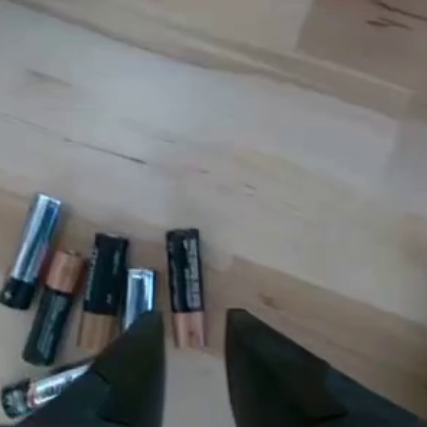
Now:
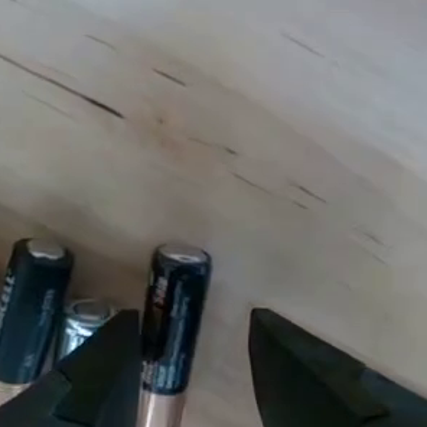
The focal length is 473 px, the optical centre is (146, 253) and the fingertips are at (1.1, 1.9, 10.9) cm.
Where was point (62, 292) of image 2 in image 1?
[124, 255]
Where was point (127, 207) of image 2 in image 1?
[154, 209]
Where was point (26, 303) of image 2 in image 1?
[106, 261]
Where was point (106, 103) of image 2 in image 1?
[137, 158]
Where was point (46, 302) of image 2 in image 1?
[116, 260]
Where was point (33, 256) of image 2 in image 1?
[107, 235]
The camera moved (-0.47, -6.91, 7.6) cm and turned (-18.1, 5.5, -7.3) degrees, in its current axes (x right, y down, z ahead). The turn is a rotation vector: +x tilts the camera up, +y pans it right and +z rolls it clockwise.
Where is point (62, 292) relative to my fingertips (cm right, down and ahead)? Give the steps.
Match in image 1: (124, 255)
Lens distortion: small
With the camera's turn undone = (124, 255) rotated by (18.1, -5.5, 7.3) degrees = (85, 94)
Parallax in y = 94 - 292 = -198 px
Pixels from centre = 94 - 253 = -159 px
Depth = (focal length × move down - pixels from centre × move ahead) / parallax = (473 × (-6.91) - (-159) × 7.6) / (-198) = (-3268.43 - (-1208.4)) / (-198) = -2060.03 / (-198) = 10.4 cm
Right of the camera = (x - centre x) × depth / focal length = (62 - 146) × 10.4 / 473 = -1.8 cm
Down from the camera = (y - centre y) × depth / focal length = (292 - 253) × 10.4 / 473 = 0.9 cm
Offset = (right, down, depth) - fingertips = (-1.8, 0.9, 10.4) - (1.1, 1.9, 10.9) = (-2.9, -1.0, -0.5) cm
If I closed now, would that point be between the fingertips? maybe
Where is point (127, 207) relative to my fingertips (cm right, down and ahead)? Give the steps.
Match in image 1: (154, 209)
Lens distortion: small
With the camera's turn undone = (154, 209) rotated by (18.1, -5.5, 7.3) degrees = (123, 47)
Parallax in y = 47 - 207 = -160 px
Pixels from centre = 47 - 253 = -206 px
Depth = (focal length × move down - pixels from centre × move ahead) / parallax = (473 × (-6.91) - (-206) × 7.6) / (-160) = (-3268.43 - (-1565.6)) / (-160) = -1702.83 / (-160) = 10.6 cm
Right of the camera = (x - centre x) × depth / focal length = (127 - 146) × 10.6 / 473 = -0.4 cm
Down from the camera = (y - centre y) × depth / focal length = (207 - 253) × 10.6 / 473 = -1.0 cm
Offset = (right, down, depth) - fingertips = (-0.4, -1.0, 10.6) - (1.1, 1.9, 10.9) = (-1.5, -2.9, -0.3) cm
If I closed now, would that point be between the fingertips? no
